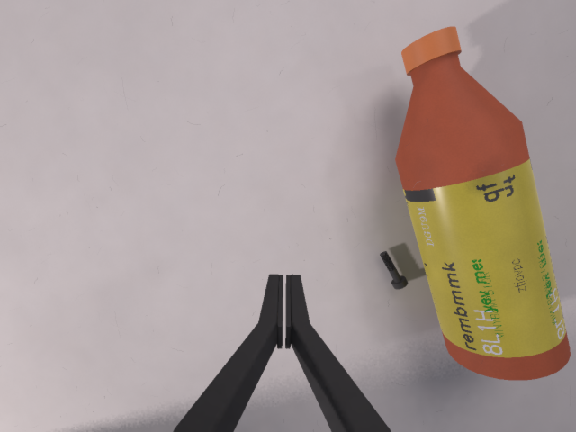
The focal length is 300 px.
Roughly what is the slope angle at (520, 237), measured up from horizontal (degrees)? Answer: About 11°.
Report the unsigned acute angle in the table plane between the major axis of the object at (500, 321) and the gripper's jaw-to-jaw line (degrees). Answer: About 71°.
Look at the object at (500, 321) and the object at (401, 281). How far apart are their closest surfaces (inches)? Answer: About 0.6 inches.
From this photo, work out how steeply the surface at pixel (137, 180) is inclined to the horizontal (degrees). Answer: About 0°.
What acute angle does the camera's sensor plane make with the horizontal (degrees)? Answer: About 10°.
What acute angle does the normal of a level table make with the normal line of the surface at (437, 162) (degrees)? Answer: About 39°.
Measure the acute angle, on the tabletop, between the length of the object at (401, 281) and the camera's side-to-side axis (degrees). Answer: About 60°.
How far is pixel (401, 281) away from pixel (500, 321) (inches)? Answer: About 2.6 inches.
